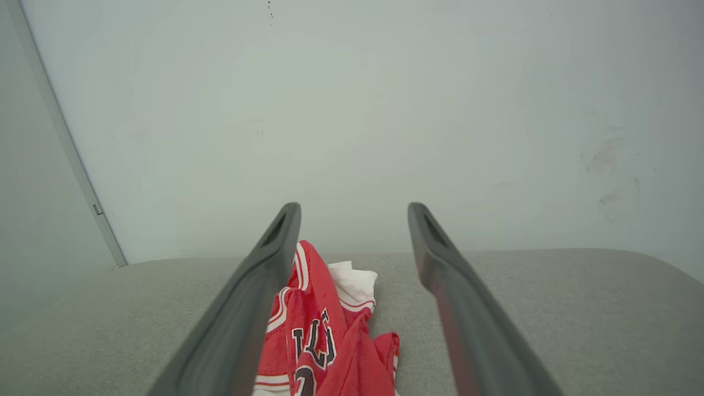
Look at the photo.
Please determine how far apart the surface at <612, 83> and the surface at <611, 207> are.
A: 0.25 m
B: 0.50 m
Answer:
A
Next, the distance between the surface at <179, 169> and the surface at <352, 280>.
A: 0.65 m
B: 0.18 m
C: 0.34 m
D: 1.25 m
Answer:
A
Given the surface at <611, 207> and the surface at <95, 166>, return the one closer to the camera.
A: the surface at <611, 207>
B: the surface at <95, 166>
Answer:
A
Between the surface at <219, 127> and the surface at <95, 166>, how far is it?
A: 0.06 m
B: 0.12 m
C: 0.25 m
D: 0.49 m
Answer:
D
which is nearer, the surface at <219, 127> or the surface at <352, 280>
A: the surface at <352, 280>
B: the surface at <219, 127>
Answer:
A
